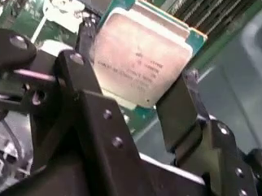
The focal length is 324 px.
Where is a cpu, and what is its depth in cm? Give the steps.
Position in the image: (140, 58)
Edge pixels: (98, 32), (177, 77)
Size in pixels = √((177 - 98)² + (77 - 32)²) = 91 px
Physical size ≈ 4.3 cm
Depth = focal length · physical size / size in pixels = 324 · 4.3 / 91 = 15.3 cm
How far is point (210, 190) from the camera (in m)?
0.092
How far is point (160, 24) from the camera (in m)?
0.146
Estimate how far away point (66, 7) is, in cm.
21.3
